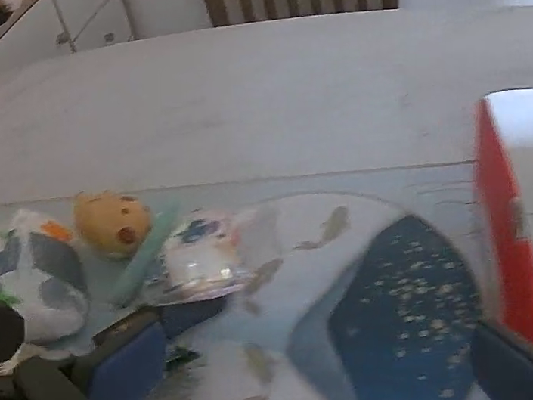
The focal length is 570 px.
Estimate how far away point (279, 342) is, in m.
0.360
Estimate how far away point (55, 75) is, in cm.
70.8
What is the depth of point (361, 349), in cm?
34.8
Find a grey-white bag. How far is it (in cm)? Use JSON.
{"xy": [33, 273], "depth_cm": 36.9}
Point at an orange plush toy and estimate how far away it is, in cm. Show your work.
Location: (109, 220)
Edge pixels: (103, 255), (117, 194)
Span in pixels = √((117 - 103)² + (255 - 194)²) = 63 px
Physical span ≈ 4.8 cm
Depth = focal length · physical span / span in pixels = 570 · 4.8 / 63 = 43.4 cm
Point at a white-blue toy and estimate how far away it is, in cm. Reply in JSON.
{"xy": [201, 257], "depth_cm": 36.5}
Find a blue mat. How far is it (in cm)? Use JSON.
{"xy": [385, 328], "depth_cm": 35.6}
